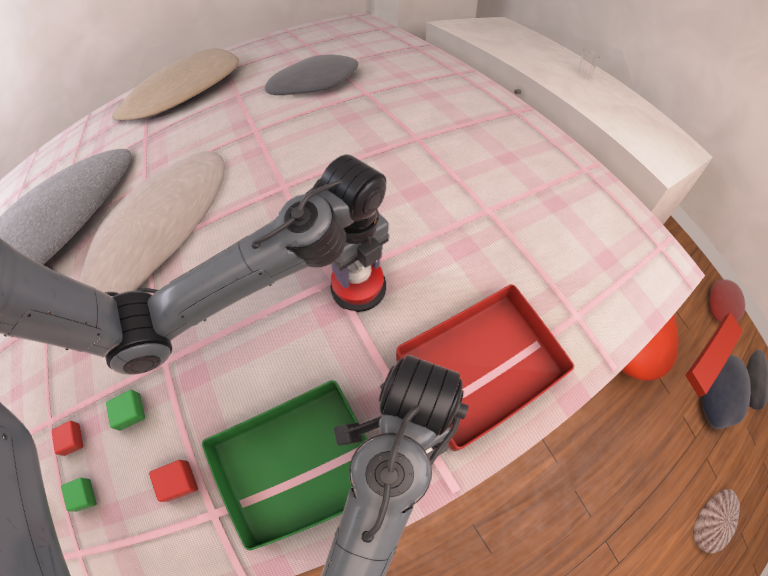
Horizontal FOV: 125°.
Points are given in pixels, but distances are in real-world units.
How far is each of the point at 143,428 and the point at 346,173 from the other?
2.008 ft

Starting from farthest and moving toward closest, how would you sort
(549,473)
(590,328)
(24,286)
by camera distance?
(549,473), (590,328), (24,286)

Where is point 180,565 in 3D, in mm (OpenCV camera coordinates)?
(-363, 496, 415)

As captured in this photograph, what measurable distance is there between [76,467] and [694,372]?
1.72 m

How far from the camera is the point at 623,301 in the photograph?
667 mm

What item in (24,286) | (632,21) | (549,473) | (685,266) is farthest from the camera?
(632,21)

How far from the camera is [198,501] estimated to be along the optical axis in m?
0.48

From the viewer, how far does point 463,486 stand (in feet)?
1.65

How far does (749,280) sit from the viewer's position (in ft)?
4.36

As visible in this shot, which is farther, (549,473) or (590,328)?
(549,473)

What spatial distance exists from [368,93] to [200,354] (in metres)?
0.96

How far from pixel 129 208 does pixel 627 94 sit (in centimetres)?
219.0

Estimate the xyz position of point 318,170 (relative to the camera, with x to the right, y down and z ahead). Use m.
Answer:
(-0.171, -0.307, 0.875)

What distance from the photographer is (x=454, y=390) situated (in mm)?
305

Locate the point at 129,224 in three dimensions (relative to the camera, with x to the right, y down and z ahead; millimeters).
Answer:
(-657, -164, 735)

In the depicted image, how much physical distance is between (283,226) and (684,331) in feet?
5.97

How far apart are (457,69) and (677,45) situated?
145.9 cm

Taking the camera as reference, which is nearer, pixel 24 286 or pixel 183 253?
pixel 24 286

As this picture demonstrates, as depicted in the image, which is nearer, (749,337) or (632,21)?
(749,337)

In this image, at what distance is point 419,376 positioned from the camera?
1.026ft

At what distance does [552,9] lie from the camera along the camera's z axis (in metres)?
1.75

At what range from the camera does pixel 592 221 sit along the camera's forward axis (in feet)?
2.57

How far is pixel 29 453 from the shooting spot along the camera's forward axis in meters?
0.14
